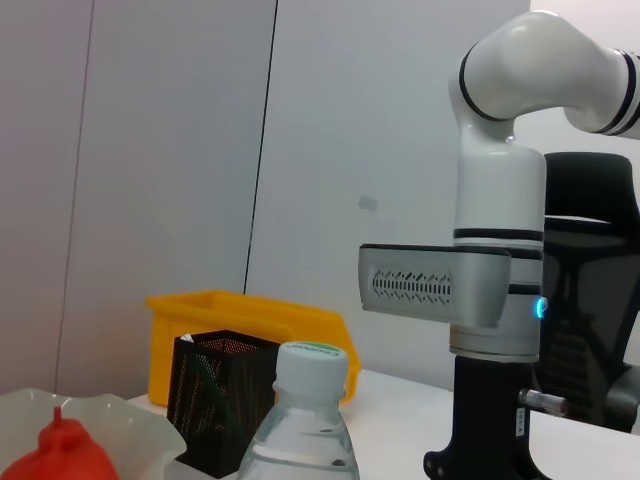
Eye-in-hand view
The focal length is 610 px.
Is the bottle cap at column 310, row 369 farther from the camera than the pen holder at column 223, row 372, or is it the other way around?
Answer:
It would be the pen holder.
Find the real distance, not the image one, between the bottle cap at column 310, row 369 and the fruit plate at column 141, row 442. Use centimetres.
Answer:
I'd say 28.6 centimetres.
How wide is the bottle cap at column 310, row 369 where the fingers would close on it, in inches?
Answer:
Around 1.2 inches across.
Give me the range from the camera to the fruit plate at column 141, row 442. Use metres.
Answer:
That's 0.488 metres.
